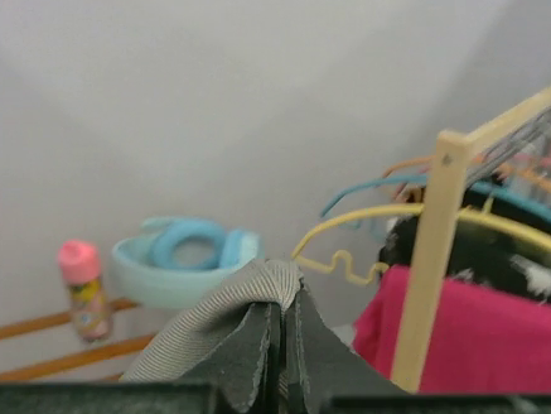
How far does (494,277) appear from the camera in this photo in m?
0.54

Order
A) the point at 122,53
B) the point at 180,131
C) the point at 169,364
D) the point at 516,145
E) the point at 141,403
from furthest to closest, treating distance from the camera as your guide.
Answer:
the point at 180,131, the point at 122,53, the point at 516,145, the point at 169,364, the point at 141,403

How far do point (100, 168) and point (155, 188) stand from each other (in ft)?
0.28

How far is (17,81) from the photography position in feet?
2.04

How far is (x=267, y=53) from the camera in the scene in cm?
71.7

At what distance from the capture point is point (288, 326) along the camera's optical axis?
10.6 cm

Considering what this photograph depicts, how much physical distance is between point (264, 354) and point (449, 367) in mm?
510

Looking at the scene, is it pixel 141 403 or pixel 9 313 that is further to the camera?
pixel 9 313

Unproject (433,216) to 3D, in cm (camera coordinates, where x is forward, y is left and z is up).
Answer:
(35.9, -11.6, -0.7)

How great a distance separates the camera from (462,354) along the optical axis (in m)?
0.52

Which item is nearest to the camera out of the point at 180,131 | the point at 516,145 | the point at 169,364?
the point at 169,364

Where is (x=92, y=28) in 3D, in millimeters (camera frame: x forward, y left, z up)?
(626, 226, 220)

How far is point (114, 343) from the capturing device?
0.60 metres

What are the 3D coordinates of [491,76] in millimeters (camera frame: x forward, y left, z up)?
(871, -382, 231)

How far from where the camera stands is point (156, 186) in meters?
0.75

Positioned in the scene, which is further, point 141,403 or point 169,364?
point 169,364

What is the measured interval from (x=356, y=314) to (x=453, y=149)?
2.533 feet

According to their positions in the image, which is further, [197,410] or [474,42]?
[474,42]

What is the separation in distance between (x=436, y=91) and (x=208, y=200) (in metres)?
0.43

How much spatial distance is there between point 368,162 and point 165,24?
403 millimetres

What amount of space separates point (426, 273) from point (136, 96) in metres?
0.47

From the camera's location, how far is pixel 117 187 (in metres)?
0.73

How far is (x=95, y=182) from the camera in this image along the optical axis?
2.345ft
